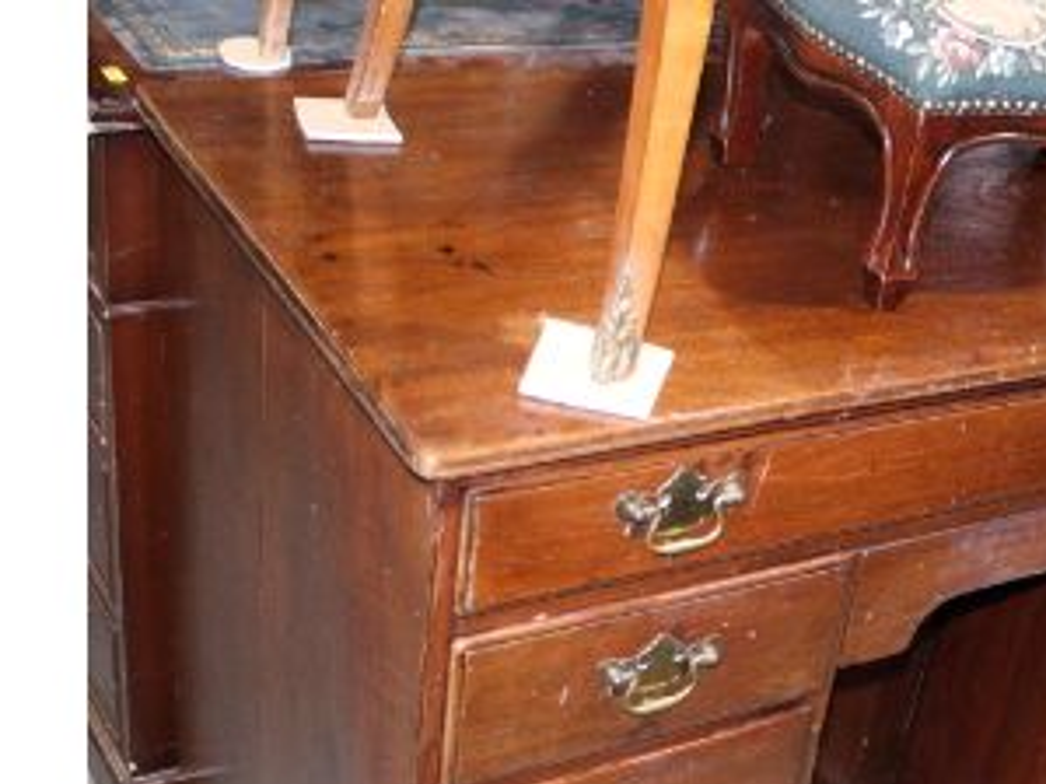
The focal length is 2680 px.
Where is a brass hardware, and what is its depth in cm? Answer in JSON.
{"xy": [680, 512], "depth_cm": 192.3}
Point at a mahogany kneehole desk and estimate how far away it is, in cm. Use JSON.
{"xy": [711, 600], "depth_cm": 198.6}
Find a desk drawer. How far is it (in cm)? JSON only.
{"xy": [921, 463], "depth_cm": 204.8}
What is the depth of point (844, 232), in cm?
215.2
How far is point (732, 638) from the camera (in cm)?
202.0
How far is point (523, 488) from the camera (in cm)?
183.8
